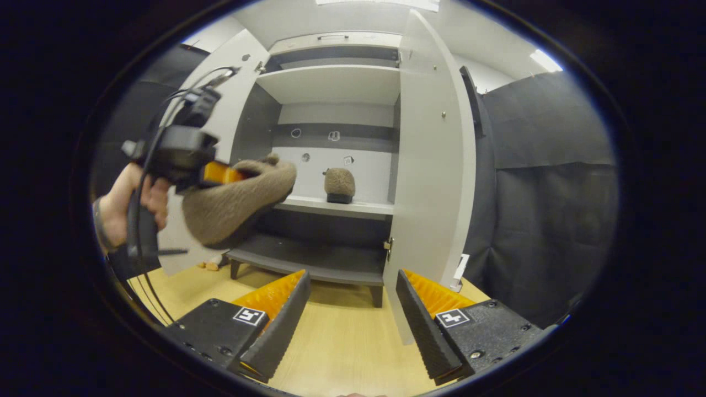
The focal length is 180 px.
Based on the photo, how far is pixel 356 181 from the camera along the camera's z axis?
0.641 metres

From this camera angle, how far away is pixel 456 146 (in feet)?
0.454

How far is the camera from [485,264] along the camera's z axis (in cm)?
83.7

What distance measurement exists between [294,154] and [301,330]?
0.660 meters

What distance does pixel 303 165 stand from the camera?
64.5 cm

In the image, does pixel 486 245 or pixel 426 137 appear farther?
pixel 486 245

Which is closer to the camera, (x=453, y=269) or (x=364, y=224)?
(x=453, y=269)

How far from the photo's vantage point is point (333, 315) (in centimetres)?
35.8

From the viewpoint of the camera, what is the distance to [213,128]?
299mm

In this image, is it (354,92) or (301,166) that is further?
(301,166)

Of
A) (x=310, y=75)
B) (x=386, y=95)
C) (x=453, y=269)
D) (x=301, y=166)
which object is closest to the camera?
(x=453, y=269)

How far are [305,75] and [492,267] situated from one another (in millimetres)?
1425

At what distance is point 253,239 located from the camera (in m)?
0.520

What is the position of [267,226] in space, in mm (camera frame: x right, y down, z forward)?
(-340, 107, 635)

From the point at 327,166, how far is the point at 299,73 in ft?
1.328

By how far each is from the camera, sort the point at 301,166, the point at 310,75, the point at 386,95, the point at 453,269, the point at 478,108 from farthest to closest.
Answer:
the point at 478,108, the point at 301,166, the point at 386,95, the point at 310,75, the point at 453,269

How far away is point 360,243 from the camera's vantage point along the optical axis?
2.033 ft

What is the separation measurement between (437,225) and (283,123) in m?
0.721

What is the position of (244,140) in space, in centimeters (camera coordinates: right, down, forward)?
(-34.8, -22.3, 45.0)

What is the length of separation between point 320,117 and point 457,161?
63.1 cm

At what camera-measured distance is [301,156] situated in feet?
2.104

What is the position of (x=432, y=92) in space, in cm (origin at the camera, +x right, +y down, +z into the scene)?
(10.7, -17.0, 17.6)

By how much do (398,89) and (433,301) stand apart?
2.055ft
